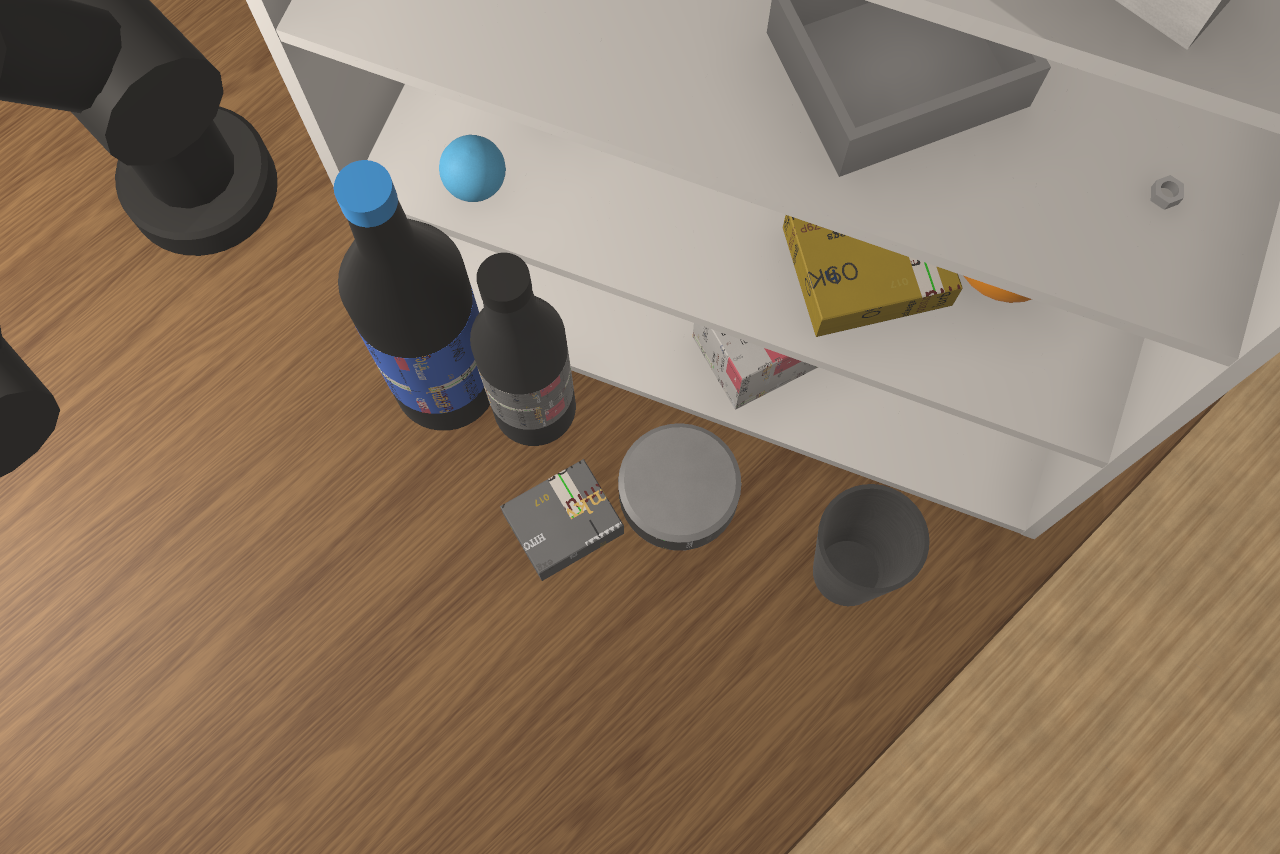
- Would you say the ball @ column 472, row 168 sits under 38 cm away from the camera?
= Nope
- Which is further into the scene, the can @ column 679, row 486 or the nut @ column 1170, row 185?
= can
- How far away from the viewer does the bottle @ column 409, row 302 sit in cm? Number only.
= 75.5
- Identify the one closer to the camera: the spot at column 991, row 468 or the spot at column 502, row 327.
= spot at column 502, row 327
